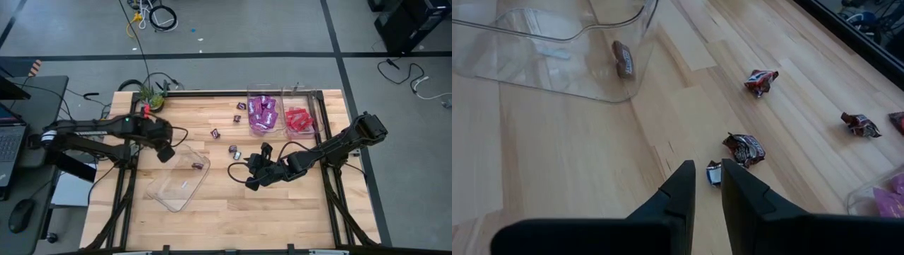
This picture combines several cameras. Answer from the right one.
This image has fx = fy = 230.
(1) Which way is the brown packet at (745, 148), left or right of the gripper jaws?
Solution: Confirmed: right.
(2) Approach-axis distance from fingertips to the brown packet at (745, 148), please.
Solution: Approx. 0.113 m.
